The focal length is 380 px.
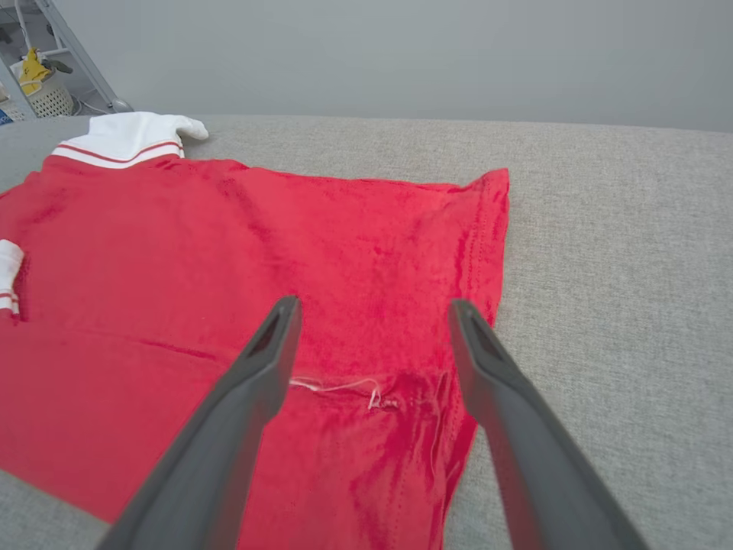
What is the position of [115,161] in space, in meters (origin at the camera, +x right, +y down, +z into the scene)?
(-0.224, -0.101, 0.326)

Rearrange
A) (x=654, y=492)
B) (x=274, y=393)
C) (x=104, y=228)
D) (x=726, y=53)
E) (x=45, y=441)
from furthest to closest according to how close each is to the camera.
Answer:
(x=726, y=53) → (x=104, y=228) → (x=45, y=441) → (x=654, y=492) → (x=274, y=393)

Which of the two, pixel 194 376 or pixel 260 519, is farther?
pixel 194 376

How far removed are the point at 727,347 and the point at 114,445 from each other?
305 mm

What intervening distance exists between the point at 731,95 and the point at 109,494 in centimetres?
64.4

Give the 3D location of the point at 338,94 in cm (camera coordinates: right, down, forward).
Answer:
(-4.3, -27.4, 56.5)

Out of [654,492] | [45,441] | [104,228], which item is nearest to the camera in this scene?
[654,492]

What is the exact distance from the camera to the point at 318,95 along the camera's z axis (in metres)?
0.580

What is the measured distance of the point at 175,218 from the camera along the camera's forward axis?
0.280m

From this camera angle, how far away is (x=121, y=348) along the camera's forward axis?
0.220 metres

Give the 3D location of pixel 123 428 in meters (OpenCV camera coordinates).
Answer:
(-0.128, 0.081, 0.192)

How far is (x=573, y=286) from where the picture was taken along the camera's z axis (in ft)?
0.664

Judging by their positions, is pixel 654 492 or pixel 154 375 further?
pixel 154 375

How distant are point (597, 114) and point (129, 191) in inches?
20.63

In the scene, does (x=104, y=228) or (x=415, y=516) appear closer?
(x=415, y=516)

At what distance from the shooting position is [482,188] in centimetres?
23.9

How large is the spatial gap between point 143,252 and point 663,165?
0.369 meters

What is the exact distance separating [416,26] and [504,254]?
371 millimetres

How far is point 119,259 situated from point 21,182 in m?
0.218

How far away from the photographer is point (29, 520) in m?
0.175

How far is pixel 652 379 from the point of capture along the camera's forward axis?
0.554ft

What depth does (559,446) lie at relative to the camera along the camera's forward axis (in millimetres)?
66

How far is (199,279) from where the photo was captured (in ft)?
0.787
